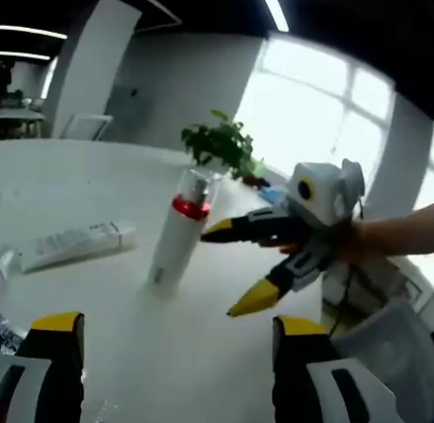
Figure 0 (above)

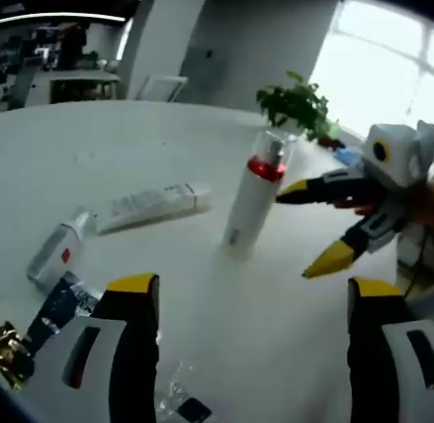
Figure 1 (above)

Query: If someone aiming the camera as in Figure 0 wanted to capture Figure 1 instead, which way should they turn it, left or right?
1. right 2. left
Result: 2.
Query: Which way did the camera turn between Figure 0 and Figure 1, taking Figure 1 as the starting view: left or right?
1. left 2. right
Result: 2.
